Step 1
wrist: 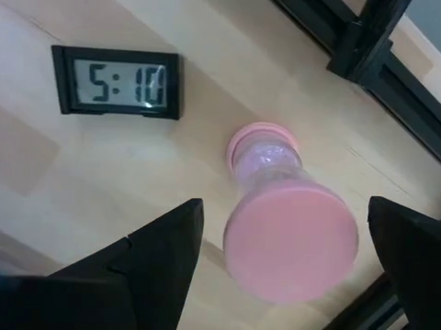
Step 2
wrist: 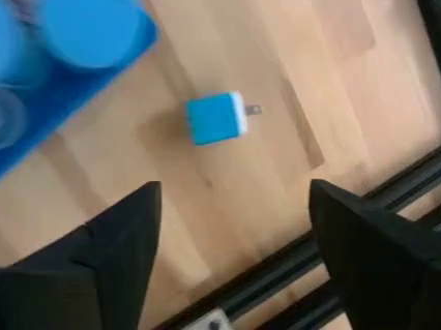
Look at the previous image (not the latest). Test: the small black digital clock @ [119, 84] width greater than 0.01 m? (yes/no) yes
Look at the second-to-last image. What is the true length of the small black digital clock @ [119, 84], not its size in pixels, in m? about 0.064 m
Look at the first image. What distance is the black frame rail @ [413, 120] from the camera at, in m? about 0.175 m
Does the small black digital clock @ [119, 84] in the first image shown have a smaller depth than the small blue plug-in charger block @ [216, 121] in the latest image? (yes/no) yes
